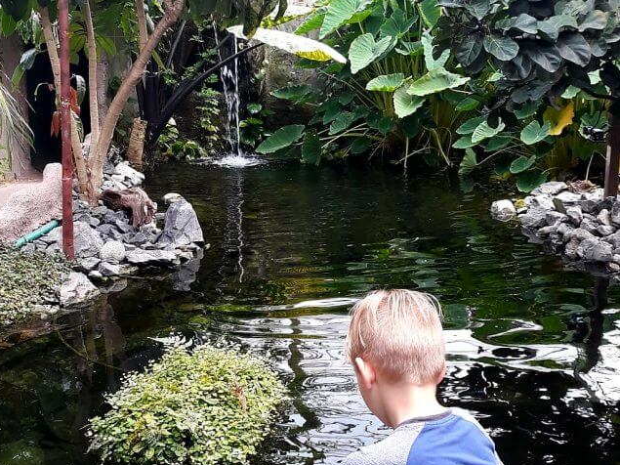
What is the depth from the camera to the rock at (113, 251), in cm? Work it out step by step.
Opposite edges: (98, 252), (125, 252)
Real size parallel to the image plane ≈ 30.1 cm
Apparent size = 125 - 98 = 27 px
Focal length ≈ 740 px
Distance from the camera = focal length · real size / apparent size = 740 · 30.1 / 27 = 825.0 cm
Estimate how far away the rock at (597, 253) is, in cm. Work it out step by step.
Opposite edges: (585, 252), (612, 252)
Real size parallel to the image plane ≈ 29.0 cm
Apparent size = 612 - 585 = 27 px
Distance from the camera = focal length · real size / apparent size = 740 · 29.0 / 27 = 794.8 cm
